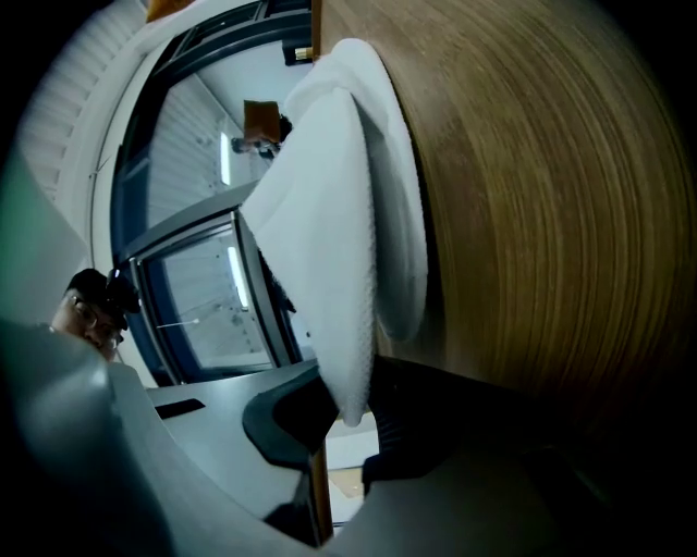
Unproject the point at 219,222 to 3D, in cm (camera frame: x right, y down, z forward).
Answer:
(-55.9, -22.8, 55.9)

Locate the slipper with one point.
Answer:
[326,239]

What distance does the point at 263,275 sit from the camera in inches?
24.46

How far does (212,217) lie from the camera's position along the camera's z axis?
0.541 metres

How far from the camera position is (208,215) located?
525 mm

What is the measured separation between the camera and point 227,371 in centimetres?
76.4

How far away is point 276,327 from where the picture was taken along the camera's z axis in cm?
65.7

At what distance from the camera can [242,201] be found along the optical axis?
533 millimetres

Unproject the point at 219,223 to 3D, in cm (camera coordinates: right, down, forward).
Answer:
(-56.0, -22.3, 56.1)

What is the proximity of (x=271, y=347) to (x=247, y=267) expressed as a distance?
369mm

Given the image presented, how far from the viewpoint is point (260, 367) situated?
0.795m

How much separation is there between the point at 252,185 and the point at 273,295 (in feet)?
1.504

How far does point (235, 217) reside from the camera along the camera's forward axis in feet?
1.850
